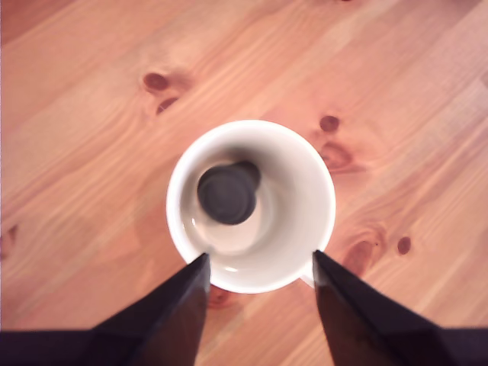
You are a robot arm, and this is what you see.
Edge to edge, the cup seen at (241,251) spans 3.5 inches.
